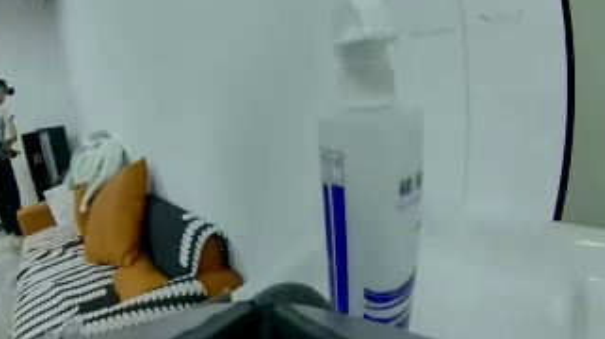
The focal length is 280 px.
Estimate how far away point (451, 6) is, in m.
0.23
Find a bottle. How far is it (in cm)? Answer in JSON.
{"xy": [368, 206], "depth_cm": 13.5}
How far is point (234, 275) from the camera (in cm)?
71.3
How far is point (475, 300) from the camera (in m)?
0.20
